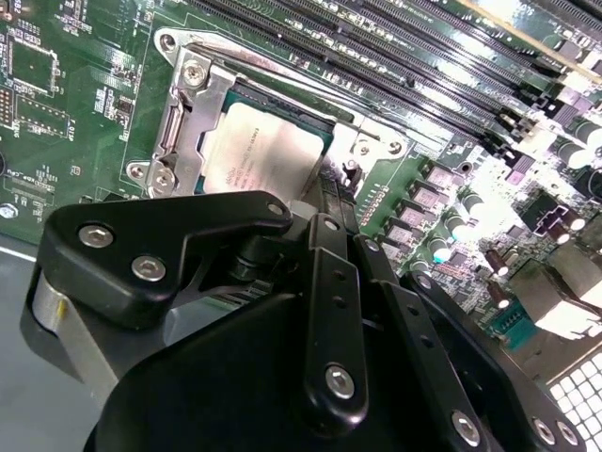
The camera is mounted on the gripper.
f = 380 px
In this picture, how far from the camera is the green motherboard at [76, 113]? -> ~5.8 inches
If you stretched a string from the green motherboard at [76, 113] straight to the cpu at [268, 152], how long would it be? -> ~3.1 inches
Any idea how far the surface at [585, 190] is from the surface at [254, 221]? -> ~5.5 inches
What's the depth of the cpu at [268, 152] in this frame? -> ~5.7 inches
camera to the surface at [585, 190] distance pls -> ~6.0 inches
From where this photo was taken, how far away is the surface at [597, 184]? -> ~5.7 inches
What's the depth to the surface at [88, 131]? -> ~6.0 inches
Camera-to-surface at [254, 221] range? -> ~4.0 inches
